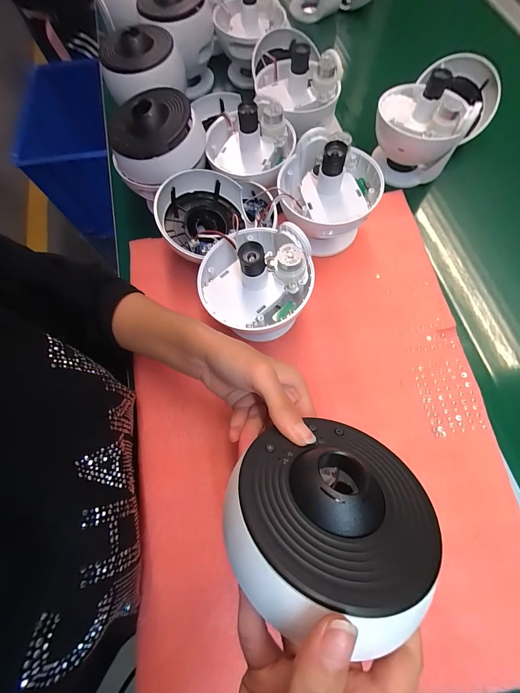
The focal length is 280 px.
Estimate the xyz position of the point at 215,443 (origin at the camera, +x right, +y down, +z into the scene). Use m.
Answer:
(-0.048, 0.107, 0.310)

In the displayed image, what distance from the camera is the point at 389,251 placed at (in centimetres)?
37.1

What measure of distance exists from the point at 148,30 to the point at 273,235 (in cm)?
41.2

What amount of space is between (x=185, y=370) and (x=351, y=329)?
205 mm

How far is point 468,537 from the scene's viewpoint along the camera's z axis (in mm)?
267

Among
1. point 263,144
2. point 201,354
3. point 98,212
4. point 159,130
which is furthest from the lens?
point 98,212

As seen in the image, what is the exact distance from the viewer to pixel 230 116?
38.1 centimetres

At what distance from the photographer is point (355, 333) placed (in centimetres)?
34.1

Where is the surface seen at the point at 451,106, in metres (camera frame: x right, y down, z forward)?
(0.227, -0.285, 0.334)

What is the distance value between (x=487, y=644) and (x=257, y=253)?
39.5 cm

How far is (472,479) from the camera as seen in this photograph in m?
0.283

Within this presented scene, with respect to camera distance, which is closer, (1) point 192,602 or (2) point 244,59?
(1) point 192,602

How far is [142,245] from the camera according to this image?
39.9cm

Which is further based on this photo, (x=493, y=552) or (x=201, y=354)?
(x=493, y=552)

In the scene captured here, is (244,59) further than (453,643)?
Yes

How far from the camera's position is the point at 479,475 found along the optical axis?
28.4cm

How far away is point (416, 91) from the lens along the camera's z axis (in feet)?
1.271

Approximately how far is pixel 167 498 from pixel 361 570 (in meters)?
0.232

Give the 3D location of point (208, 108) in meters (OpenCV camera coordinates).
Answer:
(-0.084, -0.390, 0.462)

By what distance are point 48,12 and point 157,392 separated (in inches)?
52.39

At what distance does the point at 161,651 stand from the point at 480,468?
0.353m

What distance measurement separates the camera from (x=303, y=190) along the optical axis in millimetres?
331

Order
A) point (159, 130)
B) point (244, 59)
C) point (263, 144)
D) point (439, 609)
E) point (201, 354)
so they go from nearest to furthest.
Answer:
point (201, 354) < point (439, 609) < point (159, 130) < point (263, 144) < point (244, 59)
